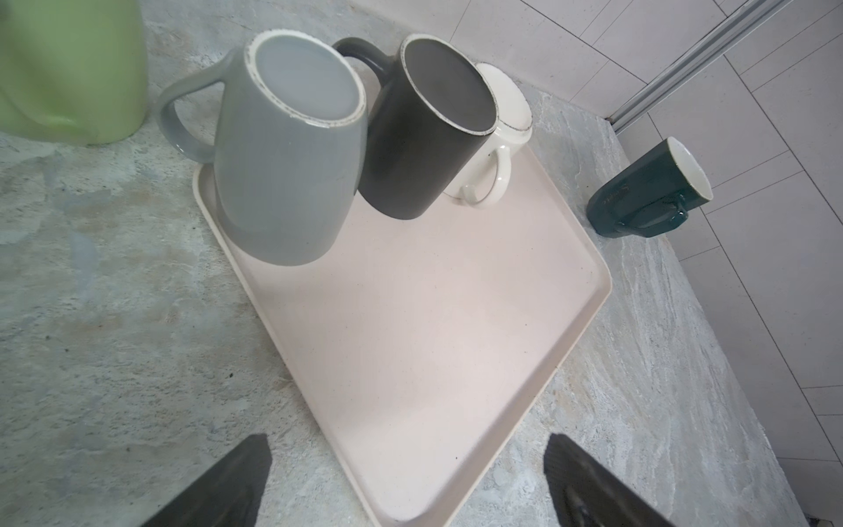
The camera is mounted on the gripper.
<question>If a wiper moved rightward across the whole photo, which would it pass later, the dark green mug at pixel 642,203 or the light green mug at pixel 71,46?</question>
<answer>The dark green mug</answer>
<question>If the dark green mug at pixel 642,203 and the white mug at pixel 487,171 swapped places, would the dark green mug at pixel 642,203 end up farther right in the picture?</question>
<answer>No</answer>
<question>Starting at the middle of the photo, does the path to the light green mug at pixel 71,46 head away from or towards the right border?</question>
<answer>Away from</answer>
<question>If pixel size alone were used to judge real size, would that method overestimate or underestimate the dark green mug at pixel 642,203 relative to the light green mug at pixel 71,46?</question>
<answer>Underestimate</answer>
